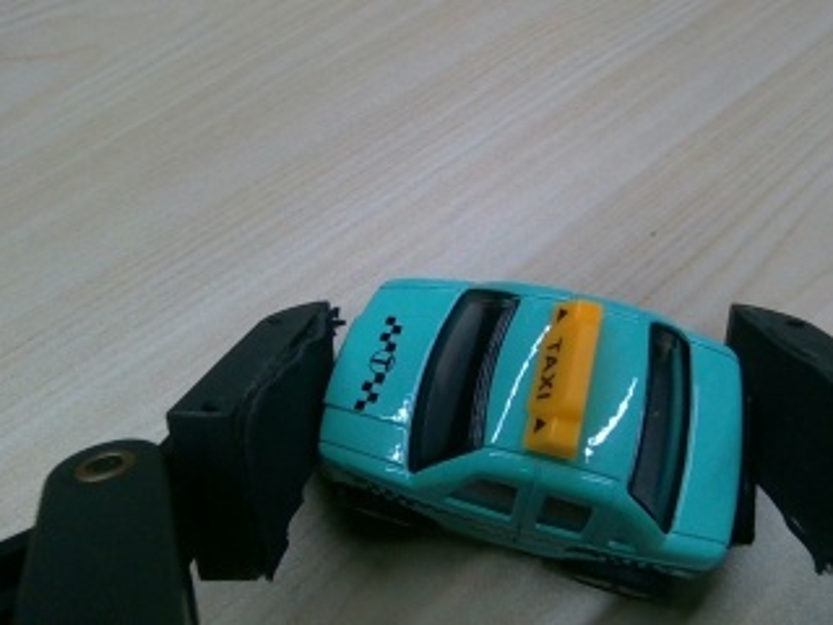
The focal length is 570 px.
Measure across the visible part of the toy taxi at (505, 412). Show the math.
Actual size ≈ 5.7 cm
Edges: (337, 362), (739, 482)
Apparent size = √((739 - 337)² + (482 - 362)²) = 420 px
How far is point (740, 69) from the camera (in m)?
0.154
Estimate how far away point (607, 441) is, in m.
0.070
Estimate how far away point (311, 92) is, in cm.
14.8
